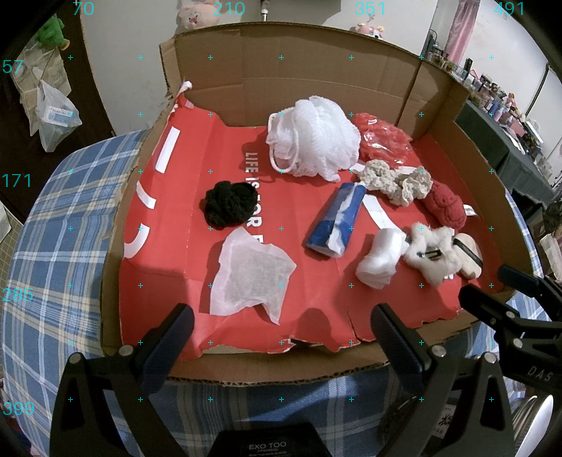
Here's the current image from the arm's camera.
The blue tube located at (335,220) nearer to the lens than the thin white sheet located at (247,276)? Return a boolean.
false
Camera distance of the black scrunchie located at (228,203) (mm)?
151 mm
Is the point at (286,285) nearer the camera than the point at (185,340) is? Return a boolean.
false
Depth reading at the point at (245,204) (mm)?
157 mm
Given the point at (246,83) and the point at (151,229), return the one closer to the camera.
the point at (151,229)
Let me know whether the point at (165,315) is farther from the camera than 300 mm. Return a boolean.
false
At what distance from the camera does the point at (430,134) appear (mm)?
244 mm
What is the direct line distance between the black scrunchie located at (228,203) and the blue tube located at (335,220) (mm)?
82 mm
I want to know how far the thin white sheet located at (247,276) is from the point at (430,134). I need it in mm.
337 mm
